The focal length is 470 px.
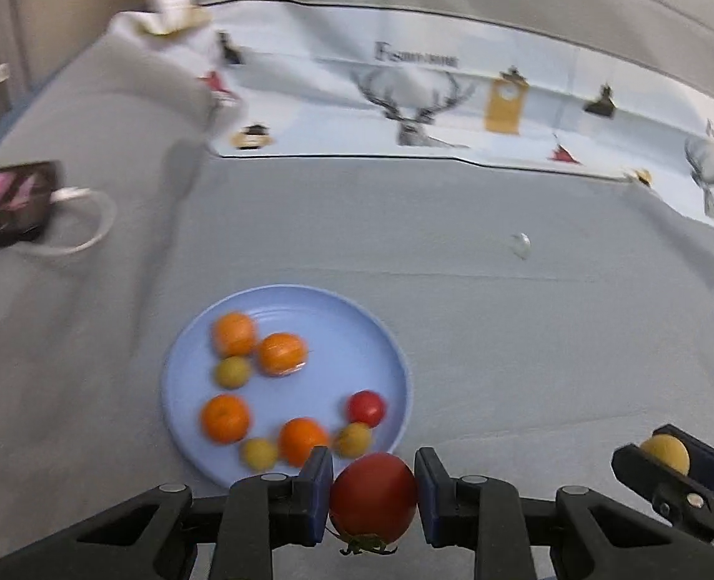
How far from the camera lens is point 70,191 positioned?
0.909ft

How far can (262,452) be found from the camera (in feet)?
1.051

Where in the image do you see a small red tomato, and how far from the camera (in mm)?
(366, 407), 353 mm

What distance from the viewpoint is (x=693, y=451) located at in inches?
6.48

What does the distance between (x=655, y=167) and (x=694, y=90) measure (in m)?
0.175

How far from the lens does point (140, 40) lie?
43.3cm

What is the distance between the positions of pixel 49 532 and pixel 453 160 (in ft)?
2.069

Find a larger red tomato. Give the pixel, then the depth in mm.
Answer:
(374, 500), 120 mm

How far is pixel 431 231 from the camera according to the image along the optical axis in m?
0.542

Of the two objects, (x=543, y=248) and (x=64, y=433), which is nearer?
(x=64, y=433)

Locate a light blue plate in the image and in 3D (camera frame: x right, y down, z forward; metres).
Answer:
(290,303), at (-0.061, 0.012, 0.422)

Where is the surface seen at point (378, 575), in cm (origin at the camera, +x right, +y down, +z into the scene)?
(1.4, 20.4, 28.9)

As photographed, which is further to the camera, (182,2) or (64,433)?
(182,2)

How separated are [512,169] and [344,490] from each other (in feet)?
2.030

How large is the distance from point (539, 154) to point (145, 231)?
1.921 feet

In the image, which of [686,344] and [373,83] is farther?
[373,83]

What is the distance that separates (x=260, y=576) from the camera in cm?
6.1

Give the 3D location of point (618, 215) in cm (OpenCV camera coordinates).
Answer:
(39.1, -12.4, 62.0)

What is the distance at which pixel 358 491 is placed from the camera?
122 mm

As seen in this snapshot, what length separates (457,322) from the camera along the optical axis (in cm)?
46.0
